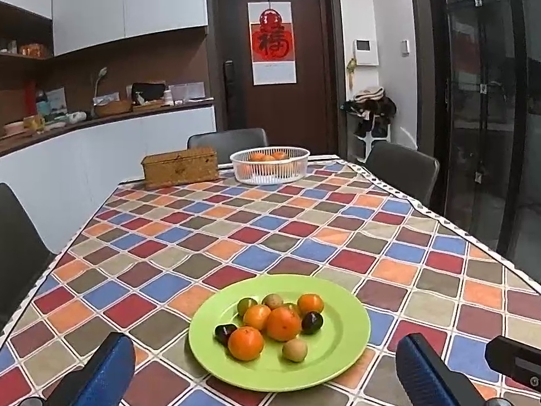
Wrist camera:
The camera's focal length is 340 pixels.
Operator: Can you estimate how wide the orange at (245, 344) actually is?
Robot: 3.8cm.
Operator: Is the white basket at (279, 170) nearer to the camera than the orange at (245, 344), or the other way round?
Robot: The orange.
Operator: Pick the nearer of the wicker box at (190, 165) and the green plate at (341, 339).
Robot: The green plate.
